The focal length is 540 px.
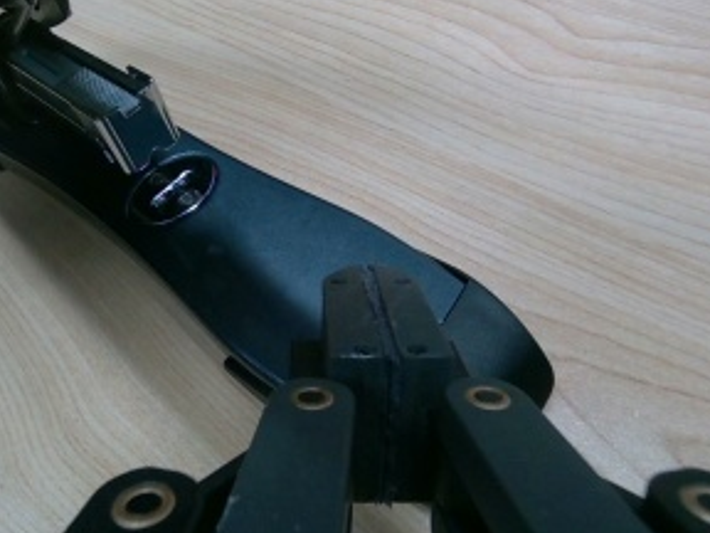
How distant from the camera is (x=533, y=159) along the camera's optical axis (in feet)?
0.540

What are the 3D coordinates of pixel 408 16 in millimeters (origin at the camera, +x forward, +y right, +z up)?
(218, 21, 100)

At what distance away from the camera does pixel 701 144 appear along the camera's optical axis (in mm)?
160

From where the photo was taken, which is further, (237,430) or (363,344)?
(237,430)

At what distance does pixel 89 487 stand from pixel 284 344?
0.060m

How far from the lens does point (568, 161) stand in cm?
16.3

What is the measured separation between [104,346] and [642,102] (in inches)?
6.96

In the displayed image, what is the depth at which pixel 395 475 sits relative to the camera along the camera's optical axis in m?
0.073

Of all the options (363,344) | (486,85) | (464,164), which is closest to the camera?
(363,344)

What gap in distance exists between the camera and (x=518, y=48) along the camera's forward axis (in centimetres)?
19.7

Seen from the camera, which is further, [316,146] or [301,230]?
[316,146]

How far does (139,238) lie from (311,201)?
4.9 cm

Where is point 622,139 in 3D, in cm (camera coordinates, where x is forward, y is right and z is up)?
(16.5, 7.9, 3.8)

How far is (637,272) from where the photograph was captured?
0.138 meters

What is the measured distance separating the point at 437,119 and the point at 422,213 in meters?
0.041

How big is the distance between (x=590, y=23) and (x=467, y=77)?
5.2 centimetres

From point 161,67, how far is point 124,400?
148mm

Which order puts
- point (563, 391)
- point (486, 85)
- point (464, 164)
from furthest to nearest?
point (486, 85)
point (464, 164)
point (563, 391)

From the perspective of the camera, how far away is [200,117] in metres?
0.197

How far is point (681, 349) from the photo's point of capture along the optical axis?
0.125 meters

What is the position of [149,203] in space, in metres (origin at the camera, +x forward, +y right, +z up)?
(0.147, -0.058, 0.018)

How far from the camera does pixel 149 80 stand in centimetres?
13.5

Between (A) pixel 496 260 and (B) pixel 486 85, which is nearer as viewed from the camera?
(A) pixel 496 260
